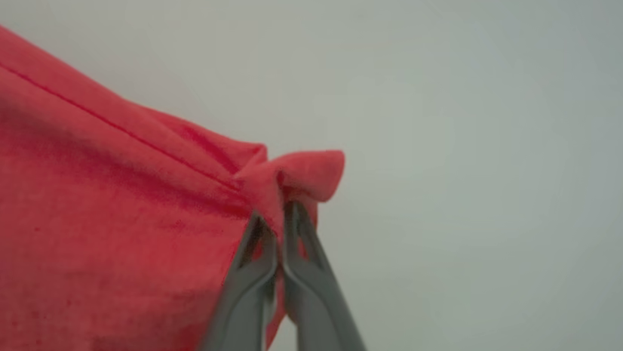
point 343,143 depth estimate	299 millimetres
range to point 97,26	267 millimetres
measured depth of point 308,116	291 millimetres
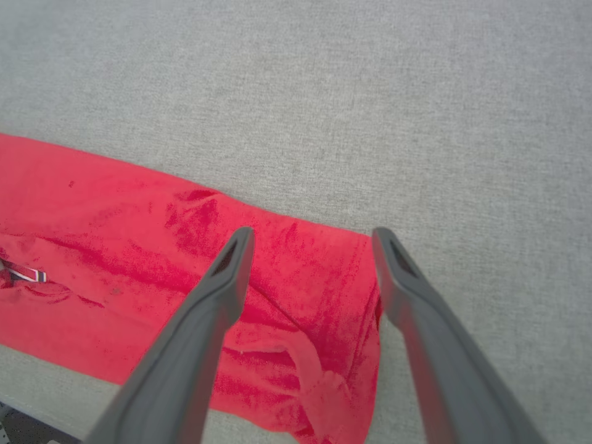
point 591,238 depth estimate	158 millimetres
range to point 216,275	85 millimetres
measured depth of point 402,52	220 millimetres
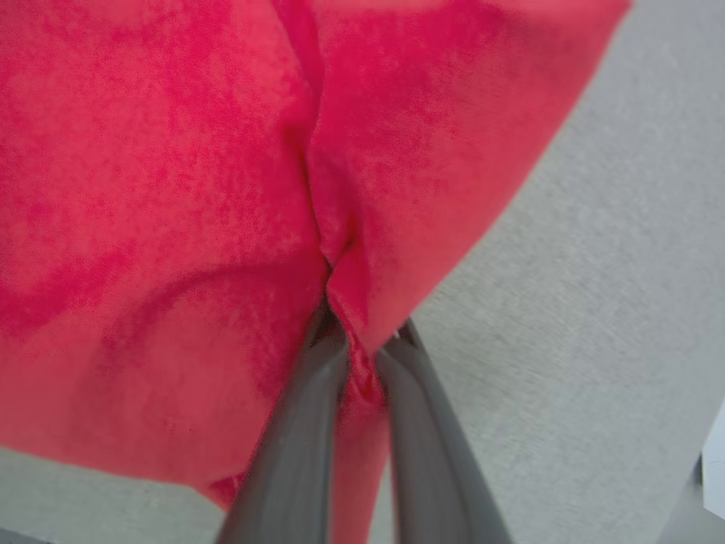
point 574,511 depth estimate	189 millimetres
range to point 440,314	150 millimetres
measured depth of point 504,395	167 millimetres
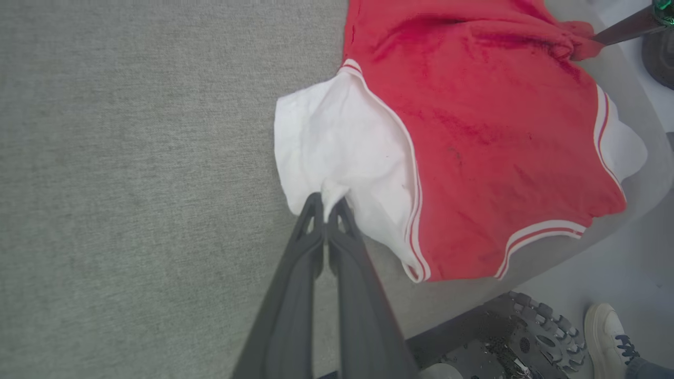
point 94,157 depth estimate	134 millimetres
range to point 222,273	144 millimetres
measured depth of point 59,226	123 millimetres
